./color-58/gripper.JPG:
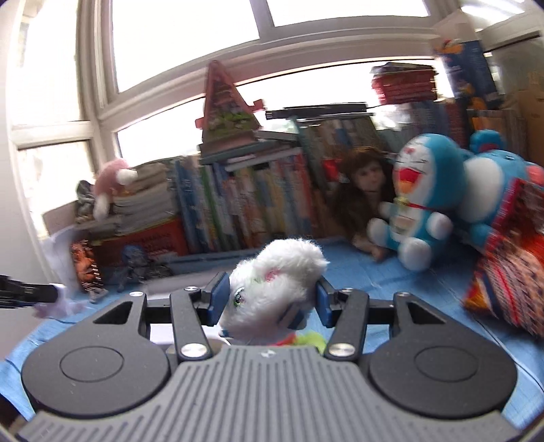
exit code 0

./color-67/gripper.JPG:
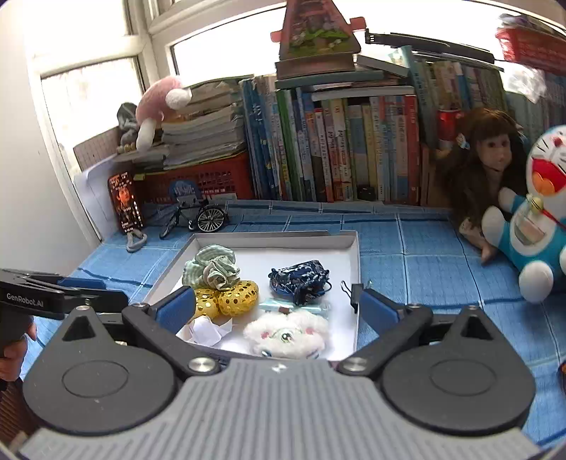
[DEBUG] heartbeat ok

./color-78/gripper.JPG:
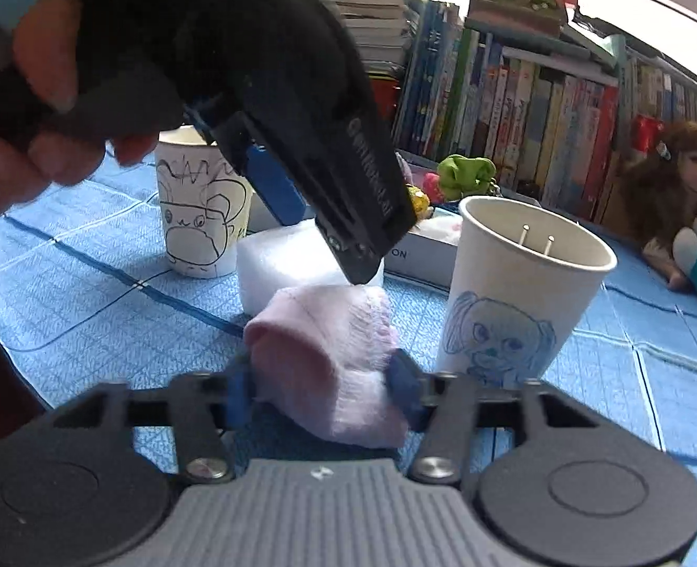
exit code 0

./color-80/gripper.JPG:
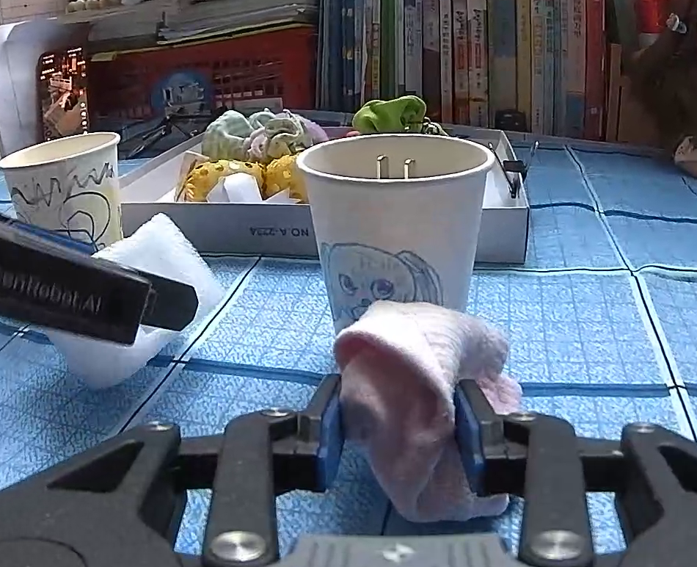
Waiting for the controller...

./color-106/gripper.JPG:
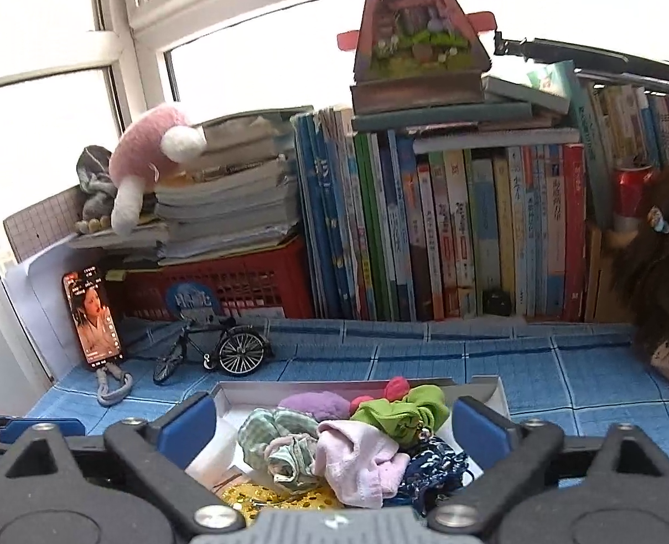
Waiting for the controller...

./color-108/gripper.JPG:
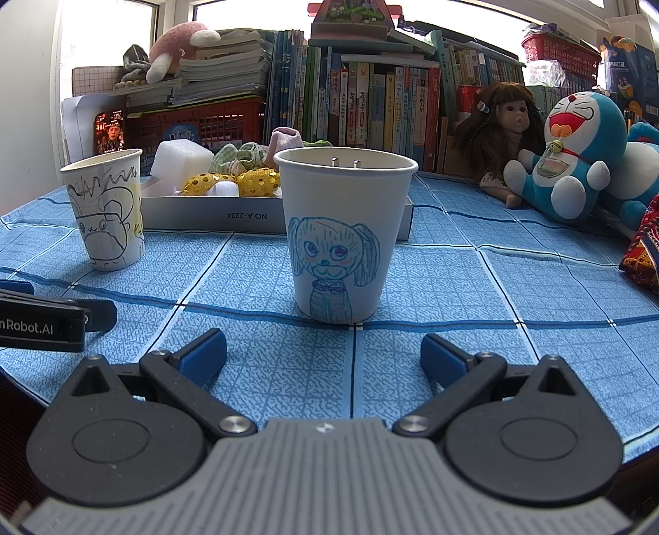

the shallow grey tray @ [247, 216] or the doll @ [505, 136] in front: shallow grey tray
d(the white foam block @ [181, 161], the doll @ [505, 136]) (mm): 522
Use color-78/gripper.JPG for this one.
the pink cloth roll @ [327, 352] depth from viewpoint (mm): 123
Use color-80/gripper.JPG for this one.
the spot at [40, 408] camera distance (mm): 213
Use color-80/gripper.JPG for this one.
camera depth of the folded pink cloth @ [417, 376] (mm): 127
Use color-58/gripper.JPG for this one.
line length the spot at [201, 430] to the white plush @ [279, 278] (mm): 93
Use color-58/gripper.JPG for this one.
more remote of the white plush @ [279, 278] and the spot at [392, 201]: spot at [392, 201]
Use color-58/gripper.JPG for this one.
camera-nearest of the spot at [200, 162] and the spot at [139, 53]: spot at [200, 162]
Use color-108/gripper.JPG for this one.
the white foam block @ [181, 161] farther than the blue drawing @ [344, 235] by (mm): 177
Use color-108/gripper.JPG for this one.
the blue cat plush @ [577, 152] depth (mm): 317
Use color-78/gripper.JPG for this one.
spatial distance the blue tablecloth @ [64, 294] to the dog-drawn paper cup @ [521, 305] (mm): 250
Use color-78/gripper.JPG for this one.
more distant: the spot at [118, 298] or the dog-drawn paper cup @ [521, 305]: spot at [118, 298]
